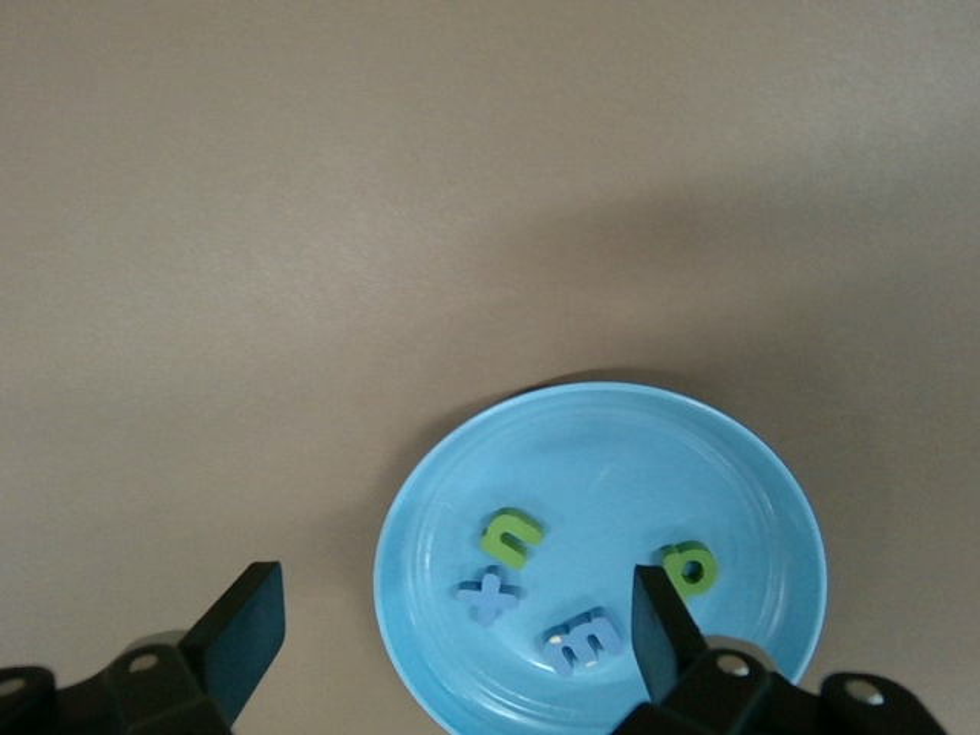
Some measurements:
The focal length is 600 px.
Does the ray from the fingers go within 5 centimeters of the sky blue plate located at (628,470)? Nope.
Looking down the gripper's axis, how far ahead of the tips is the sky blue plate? 11 centimeters.
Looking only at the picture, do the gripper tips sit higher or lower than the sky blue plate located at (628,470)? Lower.
